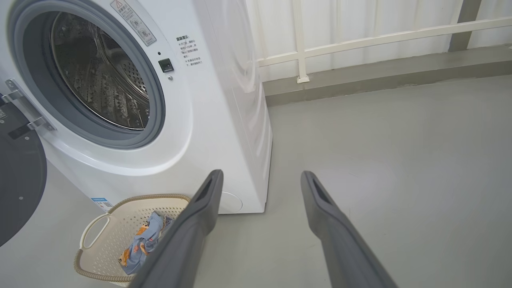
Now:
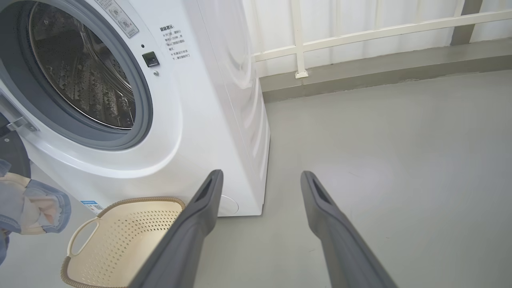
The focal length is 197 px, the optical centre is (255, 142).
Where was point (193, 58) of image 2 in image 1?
[205, 64]
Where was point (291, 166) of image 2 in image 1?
[293, 167]
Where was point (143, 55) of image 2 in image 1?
[159, 61]
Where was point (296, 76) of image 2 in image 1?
[297, 81]
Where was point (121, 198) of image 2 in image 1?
[131, 195]
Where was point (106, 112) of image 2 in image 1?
[116, 113]
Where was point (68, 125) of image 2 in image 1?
[83, 125]
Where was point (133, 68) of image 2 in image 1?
[149, 73]
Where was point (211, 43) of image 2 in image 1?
[220, 51]
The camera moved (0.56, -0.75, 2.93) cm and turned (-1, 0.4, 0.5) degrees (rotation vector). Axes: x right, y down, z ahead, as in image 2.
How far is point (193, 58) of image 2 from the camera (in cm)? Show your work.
Match in image 1: (205, 64)
Lens distortion: small
Corrected for the turn = (205, 64) rotated by (1, -0.4, -0.5) degrees = (202, 60)
Shift in x = 202 - 193 = 9 px, too small to triangulate
Depth by eye: about 28.6 cm
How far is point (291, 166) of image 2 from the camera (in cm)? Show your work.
Match in image 1: (293, 167)
Lens distortion: small
Corrected for the turn = (293, 167) rotated by (1, -0.4, -0.5) degrees = (292, 163)
Shift in y = 163 - 166 = -3 px, too small to triangulate
Depth by eye: about 66.3 cm
